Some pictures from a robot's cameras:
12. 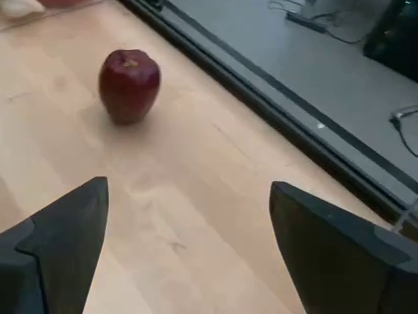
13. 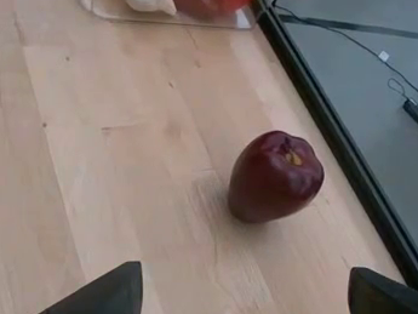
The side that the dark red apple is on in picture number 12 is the left.
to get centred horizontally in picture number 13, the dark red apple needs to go left.
